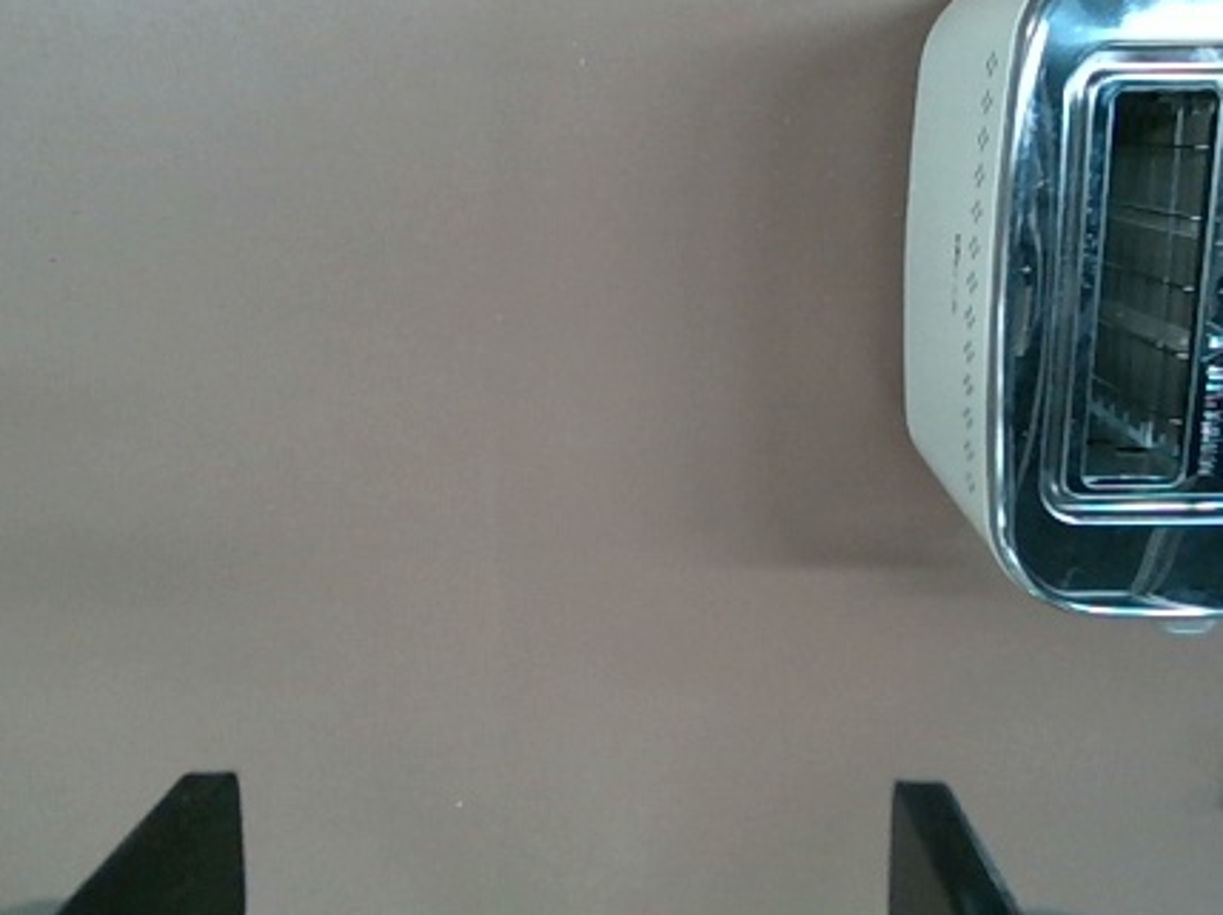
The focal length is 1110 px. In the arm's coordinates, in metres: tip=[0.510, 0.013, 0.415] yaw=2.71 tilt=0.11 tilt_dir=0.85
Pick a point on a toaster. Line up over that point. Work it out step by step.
Toaster: pixel (1190, 121)
Spot straight below the gripper: (645, 340)
Offset right in the picture ≈ 0.198 m
Offset up in the picture ≈ 0.105 m
Picture right, in the arm's axes = (cos(yaw), sin(yaw)) = (cos(2.71), sin(2.71)) = (-0.908, 0.418)
Picture up, in the arm's axes = (-sin(yaw), cos(yaw)) = (-0.418, -0.908)
Move = offset right * picture right + offset up * picture up = 0.198 * (-0.908, 0.418) + 0.105 * (-0.418, -0.908) = (-0.224, -0.013) m
Target = tip + move = (0.510, 0.013) + (-0.224, -0.013) = (0.286, 0.000) m
Length of the move = sqrt((-0.224)^2 + (-0.013)^2) = 0.224 m
Lined up already (within 0.02 m)? 0.224 >= 0.02, so no
